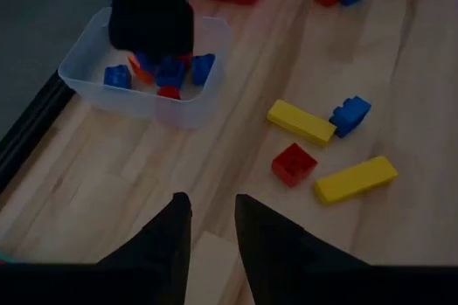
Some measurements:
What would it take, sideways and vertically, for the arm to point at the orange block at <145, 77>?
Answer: 7.3cm left and 3.0cm up, roughly.
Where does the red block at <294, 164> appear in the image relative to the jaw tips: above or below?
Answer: In the image, the red block at <294, 164> is above the jaw tips.
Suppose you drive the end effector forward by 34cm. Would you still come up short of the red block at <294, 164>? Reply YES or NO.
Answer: NO.
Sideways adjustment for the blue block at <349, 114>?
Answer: Around 15.3cm right.
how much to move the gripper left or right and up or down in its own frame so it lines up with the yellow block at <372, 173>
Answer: Move the gripper 16.9cm right and 5.2cm down.
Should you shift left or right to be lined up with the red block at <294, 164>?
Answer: Should be right.
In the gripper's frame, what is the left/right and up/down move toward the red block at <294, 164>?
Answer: It's 9.5cm right and 4.7cm down in the gripper's frame.
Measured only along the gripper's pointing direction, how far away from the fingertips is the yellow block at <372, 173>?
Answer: About 16.0cm.
